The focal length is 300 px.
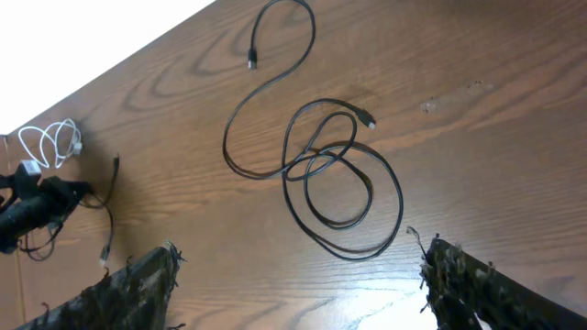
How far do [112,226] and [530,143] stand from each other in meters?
0.74

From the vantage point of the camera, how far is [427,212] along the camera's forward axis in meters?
0.38

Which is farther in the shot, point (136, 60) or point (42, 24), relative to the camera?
point (136, 60)

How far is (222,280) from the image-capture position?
0.51 metres

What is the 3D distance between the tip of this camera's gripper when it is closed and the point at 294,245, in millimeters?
370

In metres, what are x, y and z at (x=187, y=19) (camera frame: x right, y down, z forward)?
(-0.194, -0.271, 0.557)

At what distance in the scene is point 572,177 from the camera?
316 millimetres

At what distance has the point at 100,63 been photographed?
633 millimetres

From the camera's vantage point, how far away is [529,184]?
332 millimetres

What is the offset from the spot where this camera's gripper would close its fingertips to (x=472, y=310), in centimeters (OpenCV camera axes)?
(4.7, 0.3, -1.8)

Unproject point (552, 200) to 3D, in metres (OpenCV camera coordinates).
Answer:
(0.287, 0.040, 0.323)

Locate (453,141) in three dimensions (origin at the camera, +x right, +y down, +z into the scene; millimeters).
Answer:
(201, -27, 365)

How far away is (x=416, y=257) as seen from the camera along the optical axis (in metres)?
0.38

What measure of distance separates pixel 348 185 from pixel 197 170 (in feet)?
0.91

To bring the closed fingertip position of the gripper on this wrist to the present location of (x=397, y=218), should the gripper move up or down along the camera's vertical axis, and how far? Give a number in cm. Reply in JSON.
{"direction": "down", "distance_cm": 3.8}

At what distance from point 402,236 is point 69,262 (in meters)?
0.76

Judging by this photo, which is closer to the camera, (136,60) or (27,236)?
(136,60)

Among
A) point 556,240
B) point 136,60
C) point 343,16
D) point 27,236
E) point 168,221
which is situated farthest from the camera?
point 27,236

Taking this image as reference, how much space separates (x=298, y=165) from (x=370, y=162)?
0.11 m

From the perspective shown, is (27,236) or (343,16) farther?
(27,236)

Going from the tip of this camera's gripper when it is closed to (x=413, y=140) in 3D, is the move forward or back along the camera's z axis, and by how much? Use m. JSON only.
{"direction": "forward", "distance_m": 0.290}

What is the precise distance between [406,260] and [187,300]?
15.52 inches

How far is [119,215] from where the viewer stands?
0.63m

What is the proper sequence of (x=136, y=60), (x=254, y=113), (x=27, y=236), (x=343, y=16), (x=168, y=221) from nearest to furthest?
(x=343, y=16) → (x=254, y=113) → (x=168, y=221) → (x=136, y=60) → (x=27, y=236)

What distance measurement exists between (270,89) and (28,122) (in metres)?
0.74

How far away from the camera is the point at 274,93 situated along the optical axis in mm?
473

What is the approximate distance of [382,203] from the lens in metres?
0.40
